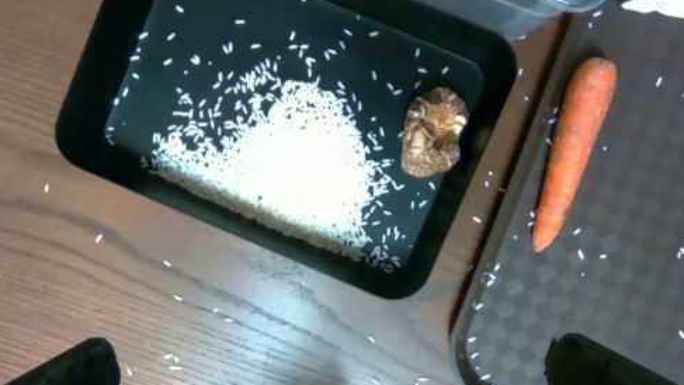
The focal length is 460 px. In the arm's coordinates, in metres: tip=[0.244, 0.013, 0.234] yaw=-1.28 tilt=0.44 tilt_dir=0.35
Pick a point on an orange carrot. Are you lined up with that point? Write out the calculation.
Orange carrot: at (593, 83)
Going straight down, the gripper lands at: (340, 238)
Offset right in the picture ≈ 0.166 m
Offset up in the picture ≈ 0.109 m
Picture right, in the arm's axes = (cos(yaw), sin(yaw)) = (cos(-1.28), sin(-1.28)) = (0.287, -0.958)
Picture up, in the arm's axes = (-sin(yaw), cos(yaw)) = (0.958, 0.287)
Move = offset right × picture right + offset up × picture up = 0.166 × (0.287, -0.958) + 0.109 × (0.958, 0.287) = (0.152, -0.128) m
Goal = tip + move = (0.244, 0.013) + (0.152, -0.128) = (0.396, -0.115) m
Length of the move = √(0.152² + (-0.128)²) = 0.199 m
Lined up (within 0.02 m)? 0.199 ≥ 0.02, so no
